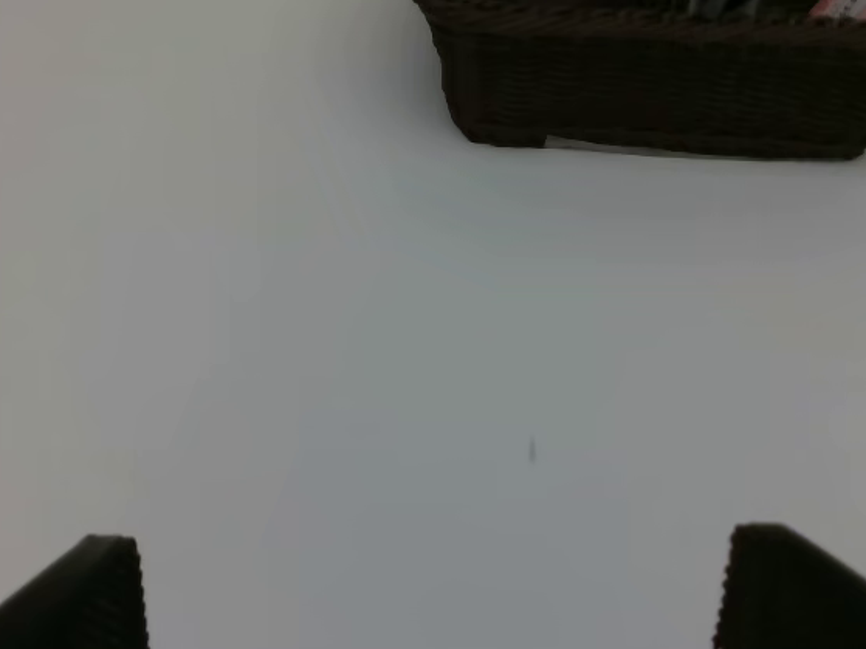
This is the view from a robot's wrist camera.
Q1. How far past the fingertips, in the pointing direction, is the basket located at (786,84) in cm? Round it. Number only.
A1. 38

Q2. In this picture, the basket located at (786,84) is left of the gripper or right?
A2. right

